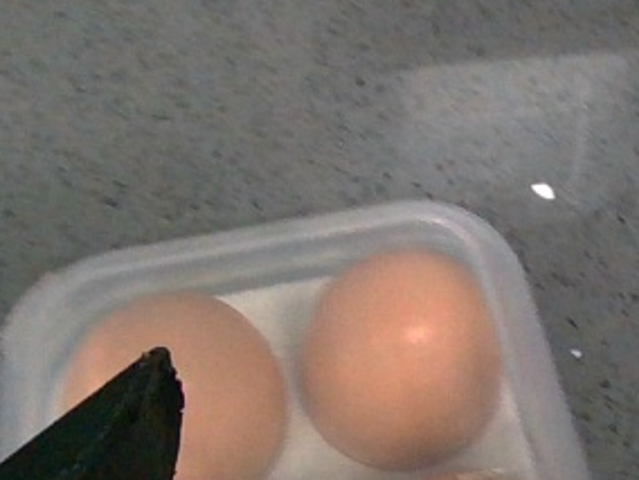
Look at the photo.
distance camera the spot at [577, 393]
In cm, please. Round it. approximately 22 cm
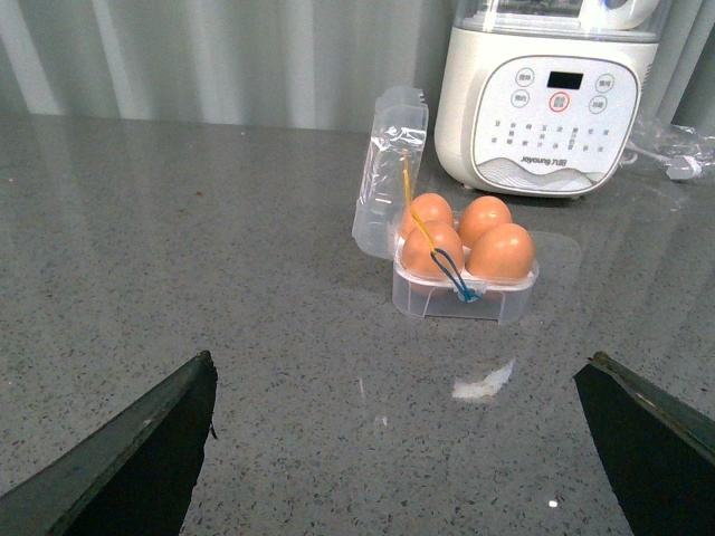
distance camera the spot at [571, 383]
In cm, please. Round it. approximately 27 cm
